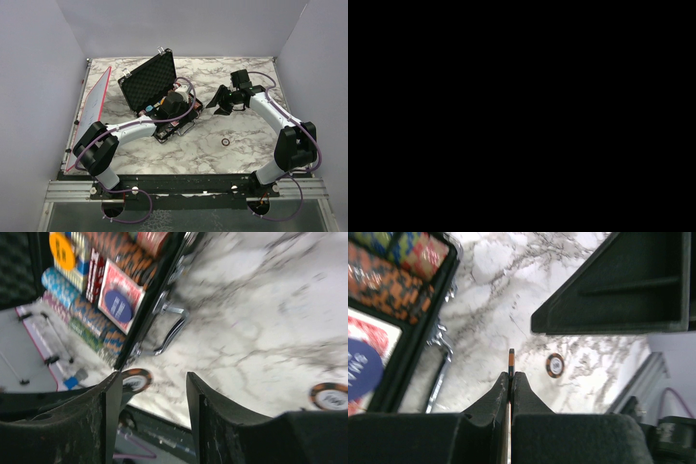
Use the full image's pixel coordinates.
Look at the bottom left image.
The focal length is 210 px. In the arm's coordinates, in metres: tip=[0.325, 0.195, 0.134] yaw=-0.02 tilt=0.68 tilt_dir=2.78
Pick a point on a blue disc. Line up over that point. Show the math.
Blue disc: pixel (117, 306)
Spot straight below the gripper: (225, 311)
Gap right in the image ≈ -0.131 m
Gap up in the image ≈ -0.018 m, ignoring height (the point only appears above the landing spot because of the viewpoint)
Image right, in the arm's axes = (cos(yaw), sin(yaw)) = (cos(-0.02), sin(-0.02)) = (1.000, -0.020)
Image up, in the arm's axes = (-sin(yaw), cos(yaw)) = (0.020, 1.000)
Move = gap right × image right + gap up × image up = -0.131 × (1.000, -0.020) + (-0.018) × (0.020, 1.000) = (-0.131, -0.015) m
New position = tip + move = (0.325, 0.195) + (-0.131, -0.015) = (0.194, 0.180) m
Length of the move = √((-0.131)² + (-0.015)²) = 0.132 m
Lined up before the move (within 0.02 m)? 0.132 ≥ 0.02, so no
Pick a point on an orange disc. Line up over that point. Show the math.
Orange disc: pixel (62, 250)
Spot straight below the gripper: (225, 311)
Gap right in the image ≈ -0.214 m
Gap up in the image ≈ 0.043 m
Image right, in the arm's axes = (cos(yaw), sin(yaw)) = (cos(-0.02), sin(-0.02)) = (1.000, -0.020)
Image up, in the arm's axes = (-sin(yaw), cos(yaw)) = (0.020, 1.000)
Move = gap right × image right + gap up × image up = -0.214 × (1.000, -0.020) + 0.043 × (0.020, 1.000) = (-0.213, 0.047) m
New position = tip + move = (0.325, 0.195) + (-0.213, 0.047) = (0.112, 0.242) m
Length of the move = √((-0.213)² + 0.047²) = 0.218 m
Lined up before the move (within 0.02 m)? 0.218 ≥ 0.02, so no
